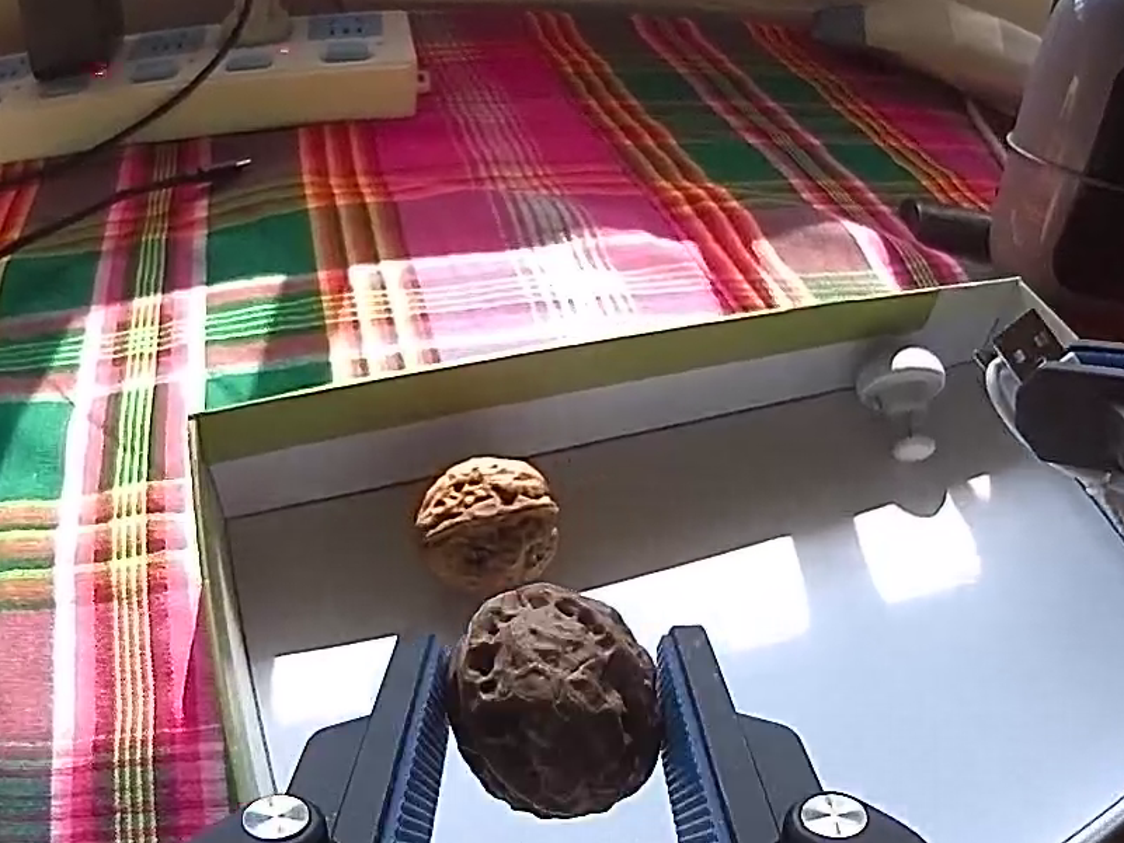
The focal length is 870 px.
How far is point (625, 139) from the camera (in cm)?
35.7
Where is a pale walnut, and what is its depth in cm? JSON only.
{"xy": [489, 522], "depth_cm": 17.7}
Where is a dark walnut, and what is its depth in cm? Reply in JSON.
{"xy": [554, 700], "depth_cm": 10.3}
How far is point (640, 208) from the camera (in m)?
0.316
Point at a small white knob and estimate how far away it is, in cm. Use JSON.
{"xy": [912, 368], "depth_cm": 22.4}
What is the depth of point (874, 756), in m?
0.170
